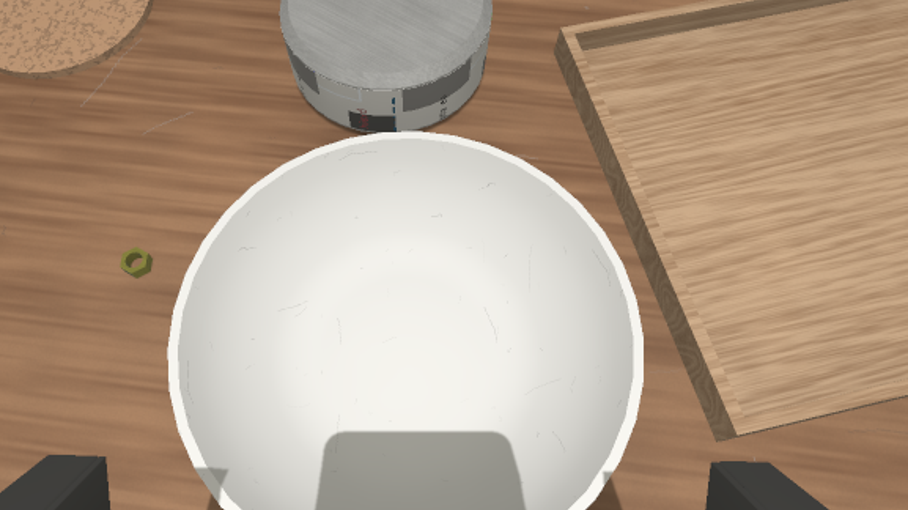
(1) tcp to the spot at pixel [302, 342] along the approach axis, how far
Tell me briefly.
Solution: About 117 mm.
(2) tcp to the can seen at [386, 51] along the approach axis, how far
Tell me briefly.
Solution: About 151 mm.
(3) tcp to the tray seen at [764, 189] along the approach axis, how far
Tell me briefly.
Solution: About 150 mm.
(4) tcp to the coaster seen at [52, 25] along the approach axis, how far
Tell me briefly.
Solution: About 207 mm.
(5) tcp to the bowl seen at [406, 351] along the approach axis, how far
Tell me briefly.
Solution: About 114 mm.
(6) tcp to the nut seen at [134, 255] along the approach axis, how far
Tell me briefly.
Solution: About 140 mm.
